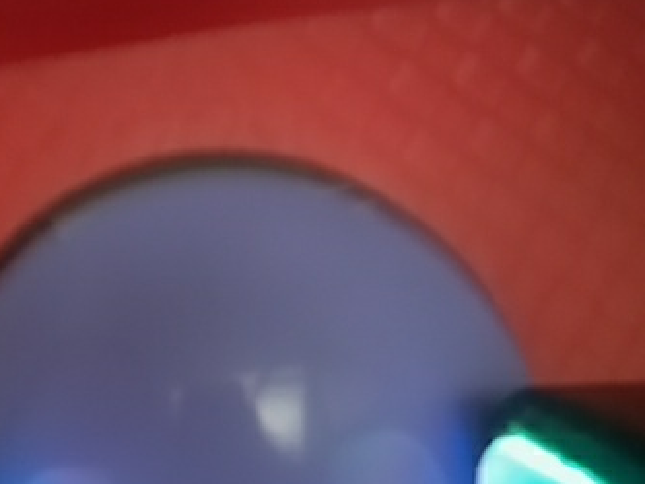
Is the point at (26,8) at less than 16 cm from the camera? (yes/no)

yes

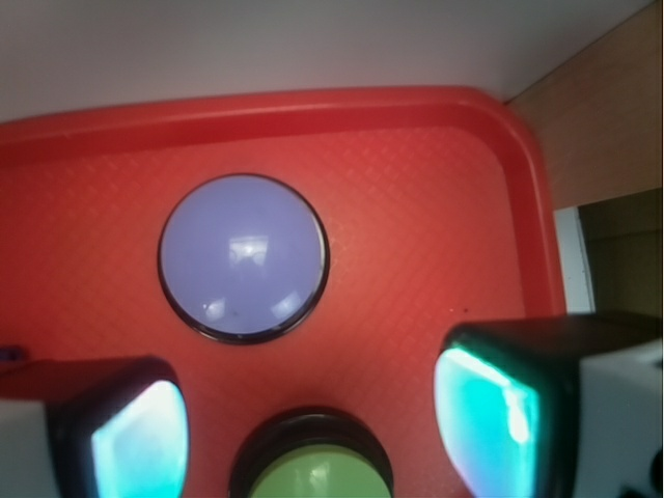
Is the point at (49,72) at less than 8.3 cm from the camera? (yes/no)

no

